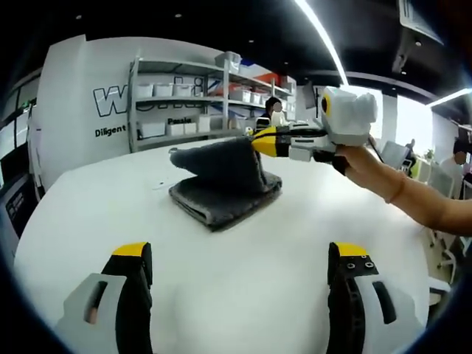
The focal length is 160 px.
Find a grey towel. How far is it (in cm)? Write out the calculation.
Position in the image: (230, 184)
Opposite edges: (199, 147), (244, 216)
Span in pixels = √((244 - 199)² + (216 - 147)²) = 82 px
Physical span ≈ 14.2 cm
Depth = focal length × physical span / span in pixels = 160 × 14.2 / 82 = 27.7 cm
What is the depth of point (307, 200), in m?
0.30
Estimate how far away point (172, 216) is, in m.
0.24
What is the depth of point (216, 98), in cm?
231.2
